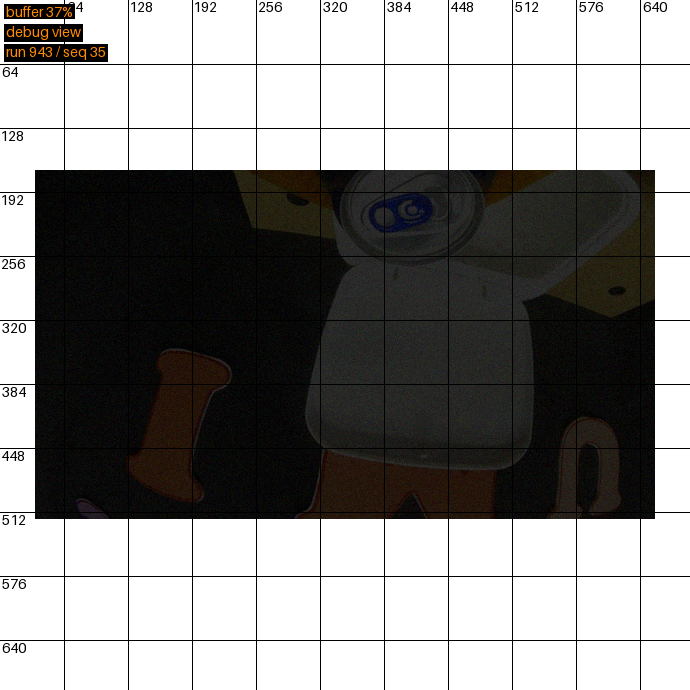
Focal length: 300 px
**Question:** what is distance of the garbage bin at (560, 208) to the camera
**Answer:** 18.7 centimetres.

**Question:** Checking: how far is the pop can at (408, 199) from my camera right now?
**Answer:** 10.8 centimetres.

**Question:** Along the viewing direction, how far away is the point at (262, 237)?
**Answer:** 59.2 centimetres.

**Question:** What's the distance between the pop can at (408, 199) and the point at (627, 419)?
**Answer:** 81.5 centimetres.

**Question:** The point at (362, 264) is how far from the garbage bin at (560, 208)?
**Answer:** 20.2 centimetres.

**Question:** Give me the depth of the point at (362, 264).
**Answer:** 27.0 centimetres.

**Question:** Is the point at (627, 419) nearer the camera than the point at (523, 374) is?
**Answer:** Nope.

